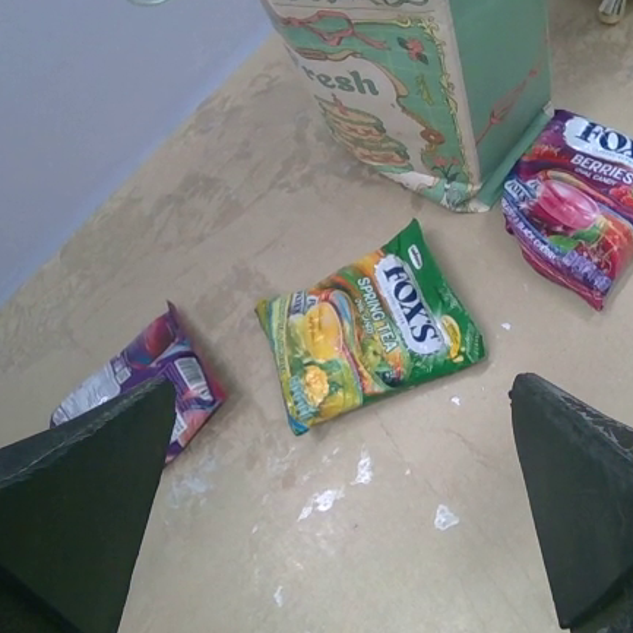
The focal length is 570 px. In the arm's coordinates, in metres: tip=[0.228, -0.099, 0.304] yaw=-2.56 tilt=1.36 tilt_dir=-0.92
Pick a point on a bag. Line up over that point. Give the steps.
Bag: at (426, 72)
Going straight down, the gripper lands at: (483, 528)
Gap right in the image ~ 0.010 m (as if seen from straight overhead; perspective puts the point's pixel left of the landing spot)
Gap up in the image ~ 0.247 m
Image right, in the arm's axes = (cos(yaw), sin(yaw)) = (cos(-2.56), sin(-2.56)) = (-0.836, -0.549)
Image up, in the arm's axes = (-sin(yaw), cos(yaw)) = (0.549, -0.836)
Move = gap right * image right + gap up * image up = 0.010 * (-0.836, -0.549) + 0.247 * (0.549, -0.836) = (0.127, -0.212) m
Target = tip + move = (0.228, -0.099) + (0.127, -0.212) = (0.355, -0.311) m
Distance to move = sqrt(0.127**2 + (-0.212)**2) = 0.247 m
Lined up already (within 0.02 m)? 0.247 >= 0.02, so no
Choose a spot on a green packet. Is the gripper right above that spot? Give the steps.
Green packet: at (383, 328)
Going straight down, the gripper lands at: (483, 528)
Gap right in the image ~ -0.060 m
Gap up in the image ~ 0.145 m
Image right, in the arm's axes = (cos(yaw), sin(yaw)) = (cos(-2.56), sin(-2.56)) = (-0.836, -0.549)
Image up, in the arm's axes = (-sin(yaw), cos(yaw)) = (0.549, -0.836)
Move = gap right * image right + gap up * image up = -0.060 * (-0.836, -0.549) + 0.145 * (0.549, -0.836) = (0.130, -0.088) m
Target = tip + move = (0.228, -0.099) + (0.130, -0.088) = (0.358, -0.187) m
Distance to move = sqrt(0.130**2 + (-0.088)**2) = 0.157 m
Lined up (within 0.02 m)? 0.157 >= 0.02, so no
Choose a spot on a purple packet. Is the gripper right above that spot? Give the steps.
Purple packet: at (588, 193)
Going straight down, the gripper lands at: (483, 528)
Gap right in the image ~ 0.109 m
Gap up in the image ~ 0.233 m
Image right, in the arm's axes = (cos(yaw), sin(yaw)) = (cos(-2.56), sin(-2.56)) = (-0.836, -0.549)
Image up, in the arm's axes = (-sin(yaw), cos(yaw)) = (0.549, -0.836)
Move = gap right * image right + gap up * image up = 0.109 * (-0.836, -0.549) + 0.233 * (0.549, -0.836) = (0.037, -0.255) m
Target = tip + move = (0.228, -0.099) + (0.037, -0.255) = (0.265, -0.354) m
Distance to move = sqrt(0.037**2 + (-0.255)**2) = 0.258 m
Lined up (within 0.02 m)? 0.258 >= 0.02, so no
